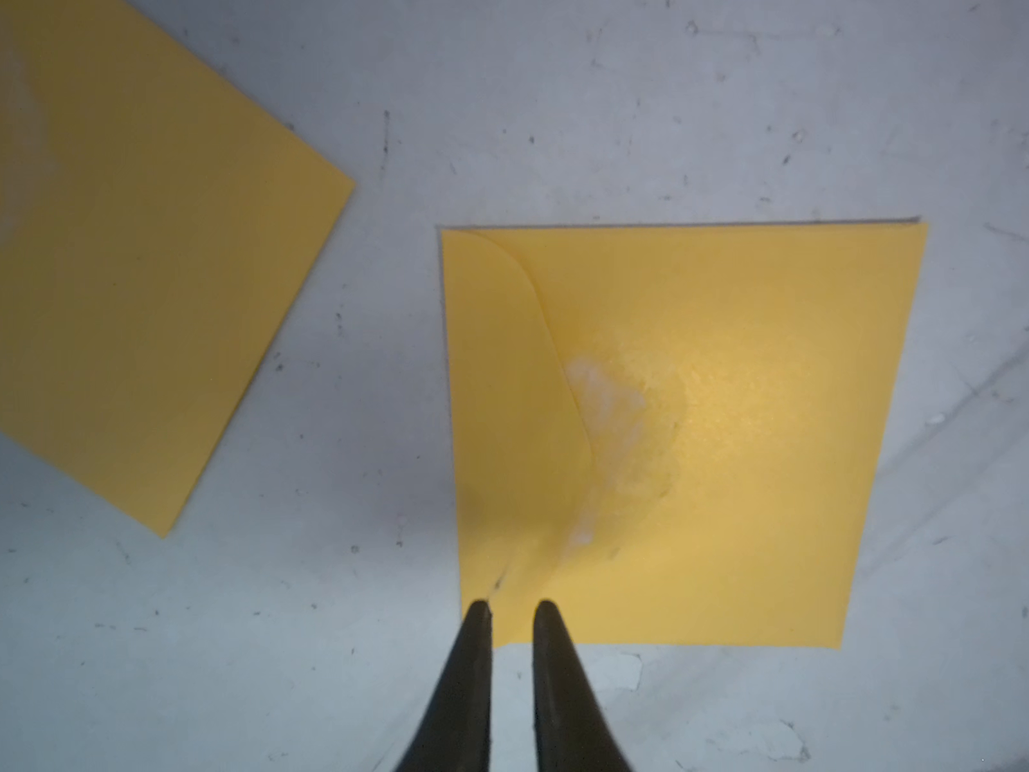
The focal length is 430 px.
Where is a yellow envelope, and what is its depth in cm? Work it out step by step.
Location: (675, 365)
Edge pixels: (454, 441), (882, 434)
Size in pixels = √((882 - 454)² + (441 - 434)²) = 428 px
Actual size ≈ 10.9 cm
Depth = focal length × actual size / size in pixels = 430 × 10.9 / 428 = 11.0 cm
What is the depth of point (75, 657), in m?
0.14
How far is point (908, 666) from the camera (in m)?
0.13
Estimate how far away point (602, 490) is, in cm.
11.7
